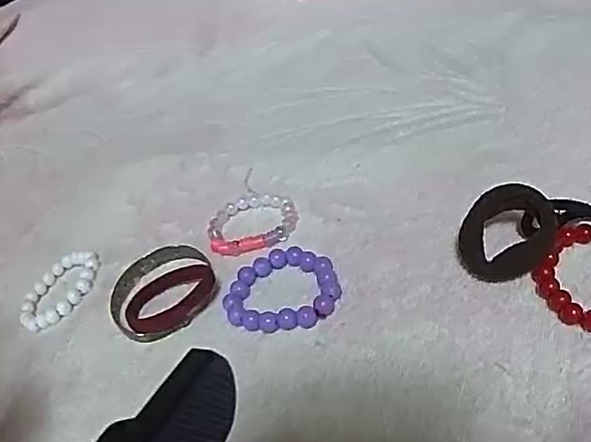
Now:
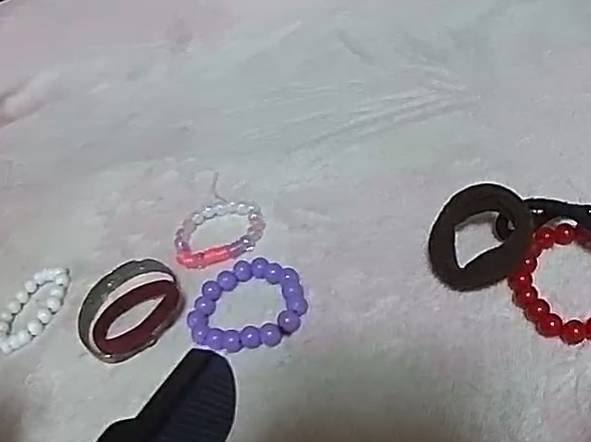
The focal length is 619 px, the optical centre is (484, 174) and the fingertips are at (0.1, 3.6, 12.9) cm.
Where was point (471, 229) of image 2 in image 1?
[498, 226]
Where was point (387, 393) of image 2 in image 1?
[421, 372]
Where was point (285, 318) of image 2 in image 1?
[320, 302]
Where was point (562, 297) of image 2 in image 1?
[582, 289]
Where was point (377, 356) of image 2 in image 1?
[411, 339]
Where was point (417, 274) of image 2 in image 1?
[448, 265]
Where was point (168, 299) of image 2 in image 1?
[202, 283]
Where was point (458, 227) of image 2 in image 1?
[486, 223]
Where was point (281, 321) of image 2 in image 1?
[317, 305]
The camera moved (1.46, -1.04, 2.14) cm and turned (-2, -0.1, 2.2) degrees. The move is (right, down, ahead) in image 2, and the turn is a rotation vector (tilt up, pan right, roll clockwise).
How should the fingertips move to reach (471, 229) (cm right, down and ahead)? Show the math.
Same point in image 1: (498, 226)
Lens distortion: small
With the camera's turn undone = (498, 226) rotated by (2, 0.1, -2.2) degrees = (501, 204)
Parallax in x = 501 - 471 = 30 px
Pixels from centre = 501 - 484 = 17 px
Depth = (focal length * move right - pixels from centre * move ahead) / parallax = (619 * 1.46 - 17 * 2.14) / 30 = (903.74 - 36.38) / 30 = 867.36 / 30 = 28.9 cm
Right of the camera = (x - centre x) * depth / focal length = (471 - 484) * 28.9 / 619 = -0.6 cm
Down from the camera = (y - centre y) * depth / focal length = (229 - 174) * 28.9 / 619 = 2.6 cm
From the fingertips = (right, down, depth) - fingertips = (-0.6, 2.6, 28.9) - (0.1, 3.6, 12.9) = (-0.7, -1.0, 16.0) cm
Would the fingertips close on that exact spot? no
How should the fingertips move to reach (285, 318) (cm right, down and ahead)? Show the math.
Same point in image 1: (320, 302)
Lens distortion: too large to triangulate
Depth ~ 24.8 cm
Right of the camera ~ -8.5 cm
Down from the camera ~ 6.1 cm
From the fingertips = (right, down, depth) - fingertips = (-8.5, 6.1, 24.8) - (0.1, 3.6, 12.9) = (-8.6, 2.5, 11.9) cm
Would the fingertips close on that exact spot? no
